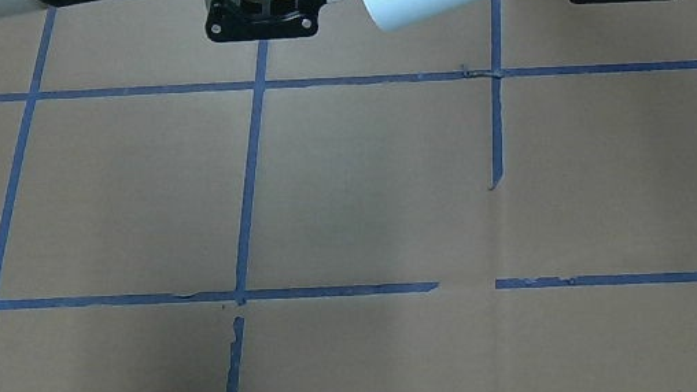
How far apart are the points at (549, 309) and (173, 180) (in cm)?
39.8
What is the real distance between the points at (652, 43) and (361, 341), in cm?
43.3
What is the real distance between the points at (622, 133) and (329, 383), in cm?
37.5
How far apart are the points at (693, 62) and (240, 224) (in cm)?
48.4
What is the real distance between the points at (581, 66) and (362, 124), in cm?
23.1
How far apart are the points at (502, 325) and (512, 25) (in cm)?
33.9
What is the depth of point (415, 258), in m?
0.903
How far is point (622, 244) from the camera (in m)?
0.899
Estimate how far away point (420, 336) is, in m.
0.866
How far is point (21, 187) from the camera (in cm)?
95.8
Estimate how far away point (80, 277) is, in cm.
91.3
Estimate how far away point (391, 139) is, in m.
0.957
